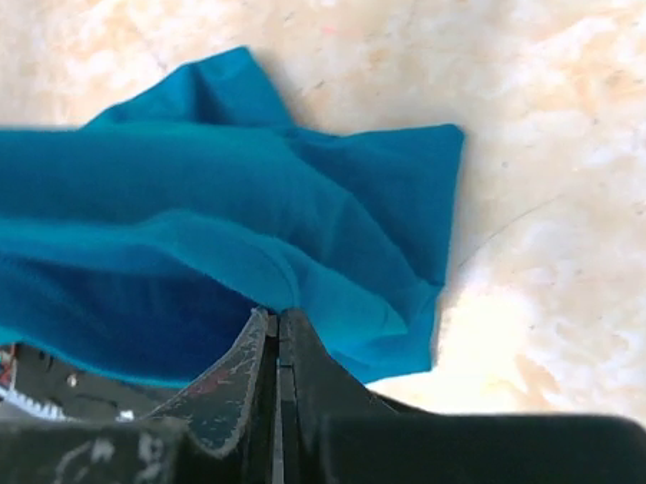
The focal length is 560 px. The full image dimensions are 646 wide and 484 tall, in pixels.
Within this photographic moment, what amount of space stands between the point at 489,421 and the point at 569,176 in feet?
1.02

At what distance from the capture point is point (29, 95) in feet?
1.63

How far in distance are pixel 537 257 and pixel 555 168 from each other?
0.165 ft

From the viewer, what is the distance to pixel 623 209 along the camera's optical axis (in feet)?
1.00

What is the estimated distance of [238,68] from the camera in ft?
1.25

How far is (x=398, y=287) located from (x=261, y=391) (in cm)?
24.3

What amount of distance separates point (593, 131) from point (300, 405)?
0.28 metres

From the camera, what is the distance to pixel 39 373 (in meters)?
0.49

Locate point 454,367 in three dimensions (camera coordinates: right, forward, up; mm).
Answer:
(80, 344, -76)

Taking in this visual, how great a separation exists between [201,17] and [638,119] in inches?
11.75

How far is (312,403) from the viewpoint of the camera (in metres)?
0.09

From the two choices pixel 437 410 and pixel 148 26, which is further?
pixel 148 26

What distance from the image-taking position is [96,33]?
0.46 meters

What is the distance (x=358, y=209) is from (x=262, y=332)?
20.7cm

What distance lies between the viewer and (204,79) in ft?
1.26

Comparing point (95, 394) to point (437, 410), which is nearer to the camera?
point (437, 410)

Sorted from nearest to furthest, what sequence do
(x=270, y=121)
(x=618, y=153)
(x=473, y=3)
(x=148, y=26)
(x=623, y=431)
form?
(x=623, y=431)
(x=618, y=153)
(x=473, y=3)
(x=270, y=121)
(x=148, y=26)

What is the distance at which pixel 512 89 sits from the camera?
1.070 ft

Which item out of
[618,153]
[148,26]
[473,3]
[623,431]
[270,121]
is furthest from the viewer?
[148,26]

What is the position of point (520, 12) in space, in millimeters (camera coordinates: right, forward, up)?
(112, 323, 130)

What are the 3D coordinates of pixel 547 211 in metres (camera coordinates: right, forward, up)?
(0.126, 0.320, 0.017)

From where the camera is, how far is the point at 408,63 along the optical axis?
1.151 feet

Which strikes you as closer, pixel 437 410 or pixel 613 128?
pixel 613 128
